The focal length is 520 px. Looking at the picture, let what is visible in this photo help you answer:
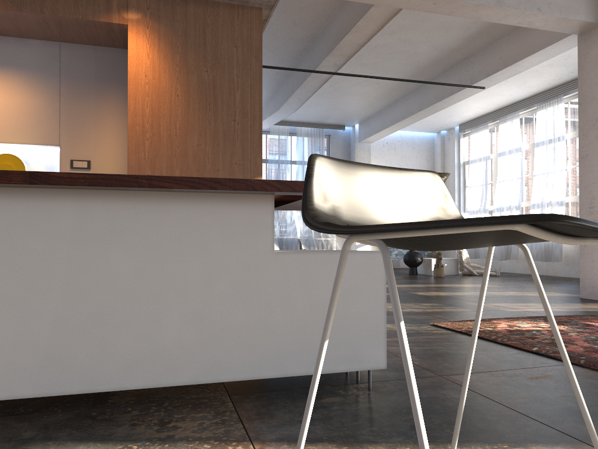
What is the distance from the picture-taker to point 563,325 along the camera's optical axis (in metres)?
4.26

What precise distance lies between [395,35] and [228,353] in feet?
23.3

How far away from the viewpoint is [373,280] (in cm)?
241

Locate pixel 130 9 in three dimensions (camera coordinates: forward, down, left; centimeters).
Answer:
(410, -179, 151)

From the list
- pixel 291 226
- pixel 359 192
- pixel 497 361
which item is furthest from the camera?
pixel 291 226

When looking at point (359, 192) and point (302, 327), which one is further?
point (302, 327)

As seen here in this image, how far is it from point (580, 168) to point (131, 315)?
6.19 meters

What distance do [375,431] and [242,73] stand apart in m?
3.33

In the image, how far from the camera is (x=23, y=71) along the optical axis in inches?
172

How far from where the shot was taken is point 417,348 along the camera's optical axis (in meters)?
3.42

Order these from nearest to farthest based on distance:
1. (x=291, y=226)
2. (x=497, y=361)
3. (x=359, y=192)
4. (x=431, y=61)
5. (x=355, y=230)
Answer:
(x=355, y=230)
(x=359, y=192)
(x=497, y=361)
(x=431, y=61)
(x=291, y=226)

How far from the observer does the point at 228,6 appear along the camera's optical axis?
4331 mm

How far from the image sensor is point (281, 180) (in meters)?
2.17

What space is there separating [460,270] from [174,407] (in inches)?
397

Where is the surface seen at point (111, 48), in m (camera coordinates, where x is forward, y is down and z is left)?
(4.57, -1.66, 1.86)

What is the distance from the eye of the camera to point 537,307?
560cm

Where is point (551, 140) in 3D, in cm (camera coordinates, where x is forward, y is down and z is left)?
(1101, -203, -491)

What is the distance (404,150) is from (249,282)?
44.2ft

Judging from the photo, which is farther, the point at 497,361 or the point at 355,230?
the point at 497,361

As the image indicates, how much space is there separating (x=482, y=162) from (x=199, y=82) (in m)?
10.5

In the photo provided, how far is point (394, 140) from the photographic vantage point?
1504 centimetres

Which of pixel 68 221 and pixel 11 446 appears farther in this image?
pixel 68 221

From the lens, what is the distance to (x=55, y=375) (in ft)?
6.58
